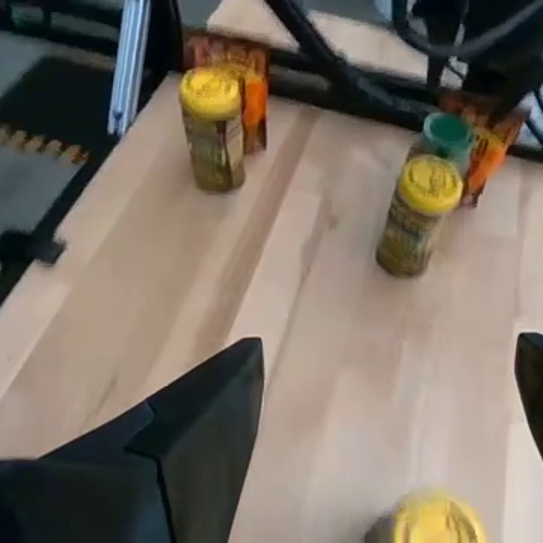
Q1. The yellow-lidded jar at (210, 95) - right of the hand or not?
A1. no

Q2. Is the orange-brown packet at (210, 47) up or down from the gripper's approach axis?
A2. up

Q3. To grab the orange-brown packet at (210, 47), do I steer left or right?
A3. left

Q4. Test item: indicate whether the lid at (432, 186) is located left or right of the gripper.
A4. right

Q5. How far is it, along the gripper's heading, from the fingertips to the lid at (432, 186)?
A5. around 10.6 in

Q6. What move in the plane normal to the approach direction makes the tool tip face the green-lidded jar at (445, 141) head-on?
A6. 2.9 in right, 0.7 in up

